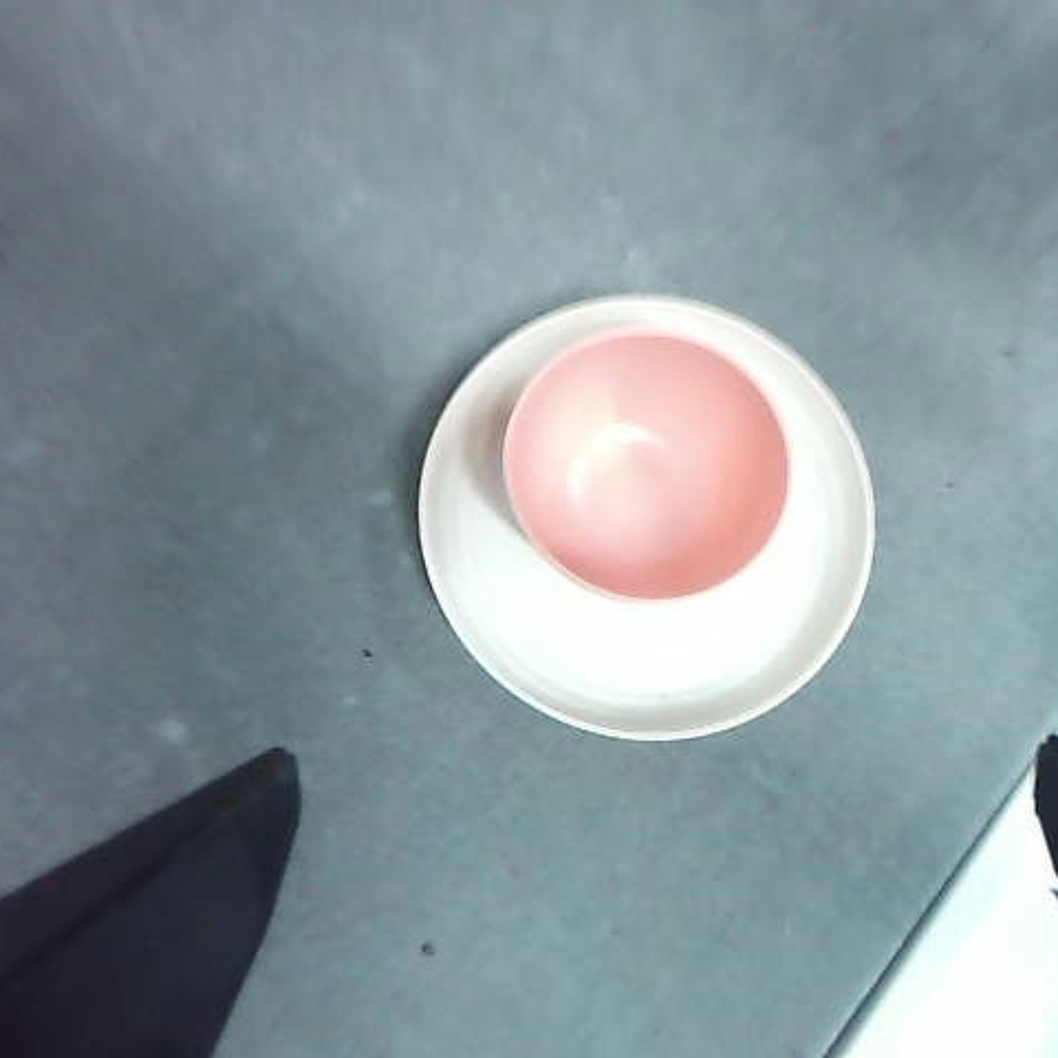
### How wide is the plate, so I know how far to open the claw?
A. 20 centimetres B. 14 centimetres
A.

